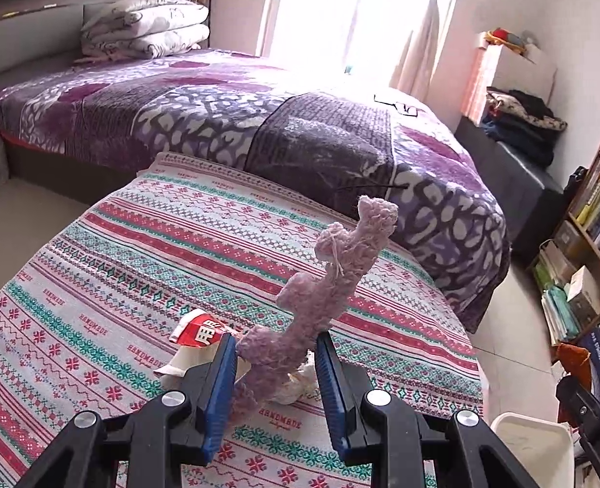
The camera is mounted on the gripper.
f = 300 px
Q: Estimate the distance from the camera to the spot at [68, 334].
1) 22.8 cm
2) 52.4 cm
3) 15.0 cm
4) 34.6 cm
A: 1
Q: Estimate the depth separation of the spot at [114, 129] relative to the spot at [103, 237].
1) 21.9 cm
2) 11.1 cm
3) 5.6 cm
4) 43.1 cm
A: 1
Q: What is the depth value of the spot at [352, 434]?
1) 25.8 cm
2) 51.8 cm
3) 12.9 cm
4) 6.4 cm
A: 4
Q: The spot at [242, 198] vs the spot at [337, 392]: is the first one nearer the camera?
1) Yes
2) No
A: 2
